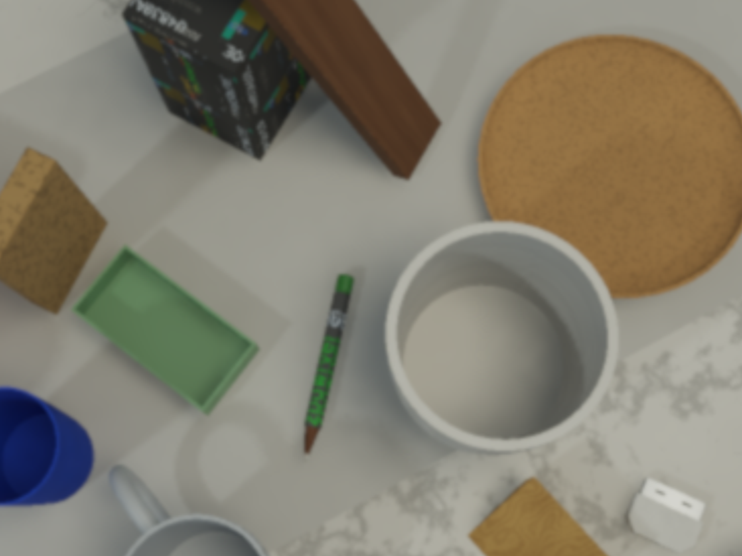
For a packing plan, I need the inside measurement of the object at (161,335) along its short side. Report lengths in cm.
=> 4.3 cm
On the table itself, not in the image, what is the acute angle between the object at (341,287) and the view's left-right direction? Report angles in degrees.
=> 78°
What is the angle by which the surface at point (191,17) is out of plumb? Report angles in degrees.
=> 90°
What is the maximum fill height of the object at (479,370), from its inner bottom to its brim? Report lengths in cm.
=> 9.0 cm
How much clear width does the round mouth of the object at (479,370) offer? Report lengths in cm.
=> 10.0 cm
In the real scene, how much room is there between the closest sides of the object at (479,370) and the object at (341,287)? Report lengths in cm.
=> 3.1 cm
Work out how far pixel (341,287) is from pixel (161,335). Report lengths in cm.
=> 10.5 cm
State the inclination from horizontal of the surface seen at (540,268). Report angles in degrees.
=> 87°
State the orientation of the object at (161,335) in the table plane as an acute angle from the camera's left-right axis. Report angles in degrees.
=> 37°
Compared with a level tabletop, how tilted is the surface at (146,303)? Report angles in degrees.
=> 0°
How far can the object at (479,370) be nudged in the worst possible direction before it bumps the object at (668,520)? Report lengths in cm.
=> 5.7 cm
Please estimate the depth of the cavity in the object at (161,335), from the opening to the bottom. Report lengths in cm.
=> 1.8 cm
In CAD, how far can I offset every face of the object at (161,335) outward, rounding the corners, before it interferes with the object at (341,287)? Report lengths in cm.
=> 3.4 cm
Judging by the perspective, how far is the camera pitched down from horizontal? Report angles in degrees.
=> 76°
